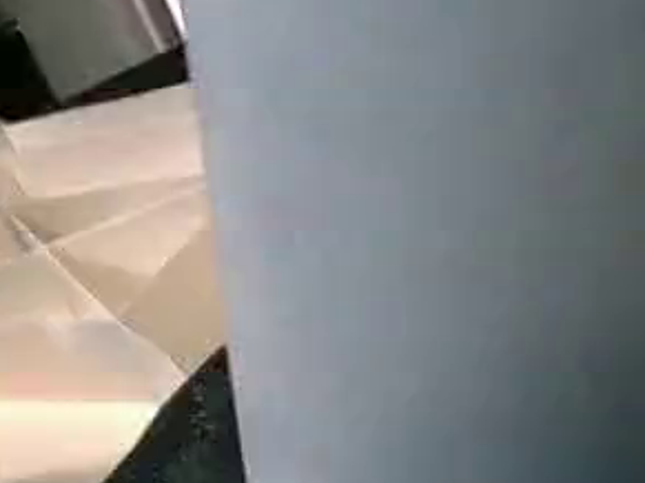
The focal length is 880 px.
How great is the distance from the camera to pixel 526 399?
0.166 ft

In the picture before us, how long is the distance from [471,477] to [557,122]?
2.4 centimetres

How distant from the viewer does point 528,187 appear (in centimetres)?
4.5

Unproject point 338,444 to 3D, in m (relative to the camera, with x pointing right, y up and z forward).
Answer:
(0.001, -0.014, 0.058)

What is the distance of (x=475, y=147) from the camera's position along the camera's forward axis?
0.148 ft

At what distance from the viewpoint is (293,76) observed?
0.049 meters

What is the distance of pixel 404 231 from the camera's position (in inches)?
1.90

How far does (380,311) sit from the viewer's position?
5.1cm

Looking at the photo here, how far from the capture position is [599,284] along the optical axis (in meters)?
0.047

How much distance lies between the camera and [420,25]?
0.143ft

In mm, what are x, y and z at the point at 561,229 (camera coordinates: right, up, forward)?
(13, 1, 46)

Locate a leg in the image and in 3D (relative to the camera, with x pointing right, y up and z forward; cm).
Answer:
(577, 213), at (1.4, 0.1, 4.5)
